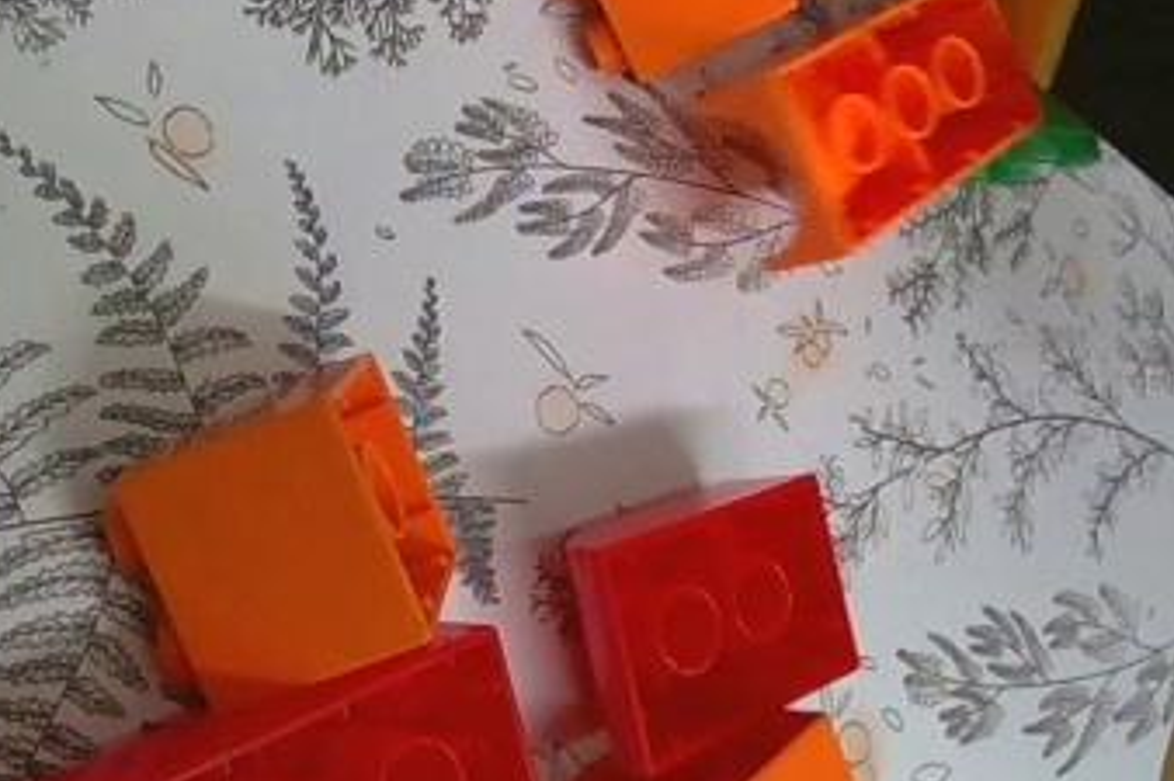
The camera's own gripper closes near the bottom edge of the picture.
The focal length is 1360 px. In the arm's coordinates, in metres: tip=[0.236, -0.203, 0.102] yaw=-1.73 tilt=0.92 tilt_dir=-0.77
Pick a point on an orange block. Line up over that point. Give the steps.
Orange block: at (290, 536)
Spot straight below the gripper: (46, 705)
Gap right in the image ~ 0.019 m
Gap up in the image ~ 0.019 m
Image right, in the arm's axes = (cos(yaw), sin(yaw)) = (cos(-1.73), sin(-1.73)) = (-0.159, -0.987)
Image up, in the arm's axes = (-sin(yaw), cos(yaw)) = (0.987, -0.159)
Move = gap right * image right + gap up * image up = 0.019 * (-0.159, -0.987) + 0.019 * (0.987, -0.159) = (0.016, -0.022) m
Target = tip + move = (0.236, -0.203) + (0.016, -0.022) = (0.252, -0.225) m
Distance to move = sqrt(0.016**2 + (-0.022)**2) = 0.027 m
Lined up already (within 0.02 m)? 0.027 >= 0.02, so no
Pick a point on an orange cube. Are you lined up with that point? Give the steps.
Orange cube: at (877, 119)
Spot straight below the gripper: (46, 705)
Gap right in the image ~ 0.114 m
Gap up in the image ~ 0.086 m
Image right, in the arm's axes = (cos(yaw), sin(yaw)) = (cos(-1.73), sin(-1.73)) = (-0.159, -0.987)
Image up, in the arm's axes = (-sin(yaw), cos(yaw)) = (0.987, -0.159)
Move = gap right * image right + gap up * image up = 0.114 * (-0.159, -0.987) + 0.086 * (0.987, -0.159) = (0.067, -0.126) m
Target = tip + move = (0.236, -0.203) + (0.067, -0.126) = (0.303, -0.329) m
Distance to move = sqrt(0.067**2 + (-0.126)**2) = 0.143 m
Lined up (within 0.02 m)? 0.143 >= 0.02, so no
